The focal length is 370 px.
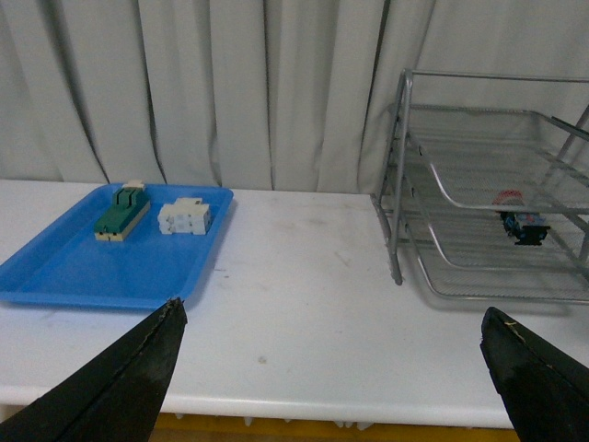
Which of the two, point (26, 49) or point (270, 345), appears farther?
point (26, 49)

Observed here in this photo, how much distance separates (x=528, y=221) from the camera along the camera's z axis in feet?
1.709

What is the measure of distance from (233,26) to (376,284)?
1.503ft

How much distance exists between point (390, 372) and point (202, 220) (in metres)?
0.355

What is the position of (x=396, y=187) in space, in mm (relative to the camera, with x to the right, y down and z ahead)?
(144, -55, 518)

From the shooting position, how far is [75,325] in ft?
1.453

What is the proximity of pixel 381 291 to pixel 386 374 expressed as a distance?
0.448 ft

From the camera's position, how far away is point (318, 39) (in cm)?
59.5

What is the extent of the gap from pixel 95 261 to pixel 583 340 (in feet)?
2.198

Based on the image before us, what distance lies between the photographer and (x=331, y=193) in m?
0.757

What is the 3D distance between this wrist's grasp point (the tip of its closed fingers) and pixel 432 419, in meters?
0.332

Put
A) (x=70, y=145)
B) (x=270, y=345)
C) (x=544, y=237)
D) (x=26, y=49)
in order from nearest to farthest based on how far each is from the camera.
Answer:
(x=270, y=345) < (x=544, y=237) < (x=26, y=49) < (x=70, y=145)

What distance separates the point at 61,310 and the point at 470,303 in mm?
537

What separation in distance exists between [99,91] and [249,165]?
0.294m

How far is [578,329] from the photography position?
0.465 meters

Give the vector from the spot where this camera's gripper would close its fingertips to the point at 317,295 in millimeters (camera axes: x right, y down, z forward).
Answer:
(22, 71, 398)

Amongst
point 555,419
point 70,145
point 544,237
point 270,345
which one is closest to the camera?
point 555,419

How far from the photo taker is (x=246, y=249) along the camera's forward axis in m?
0.589

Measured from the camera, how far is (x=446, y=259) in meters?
0.452

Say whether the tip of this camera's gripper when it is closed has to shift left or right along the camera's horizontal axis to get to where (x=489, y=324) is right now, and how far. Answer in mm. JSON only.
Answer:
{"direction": "right", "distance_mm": 42}

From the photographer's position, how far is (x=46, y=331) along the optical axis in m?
0.433

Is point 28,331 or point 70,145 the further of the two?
point 70,145

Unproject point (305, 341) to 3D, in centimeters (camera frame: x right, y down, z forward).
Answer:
(1.3, 13.4, 43.2)

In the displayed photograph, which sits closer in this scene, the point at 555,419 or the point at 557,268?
the point at 555,419

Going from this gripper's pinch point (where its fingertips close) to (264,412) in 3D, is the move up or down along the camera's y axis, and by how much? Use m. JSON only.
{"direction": "down", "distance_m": 0.162}

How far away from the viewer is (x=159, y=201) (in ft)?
2.250

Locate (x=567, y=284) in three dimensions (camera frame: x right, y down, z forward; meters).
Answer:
(0.400, 0.084, 0.532)
